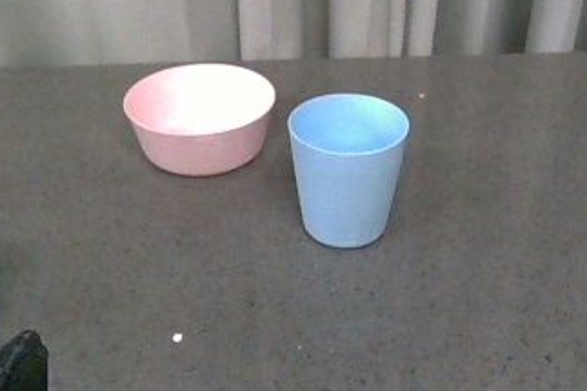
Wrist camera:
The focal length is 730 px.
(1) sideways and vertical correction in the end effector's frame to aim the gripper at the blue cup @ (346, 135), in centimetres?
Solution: right: 3.4; down: 15.4
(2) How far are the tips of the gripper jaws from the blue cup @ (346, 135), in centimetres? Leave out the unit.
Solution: 41.1
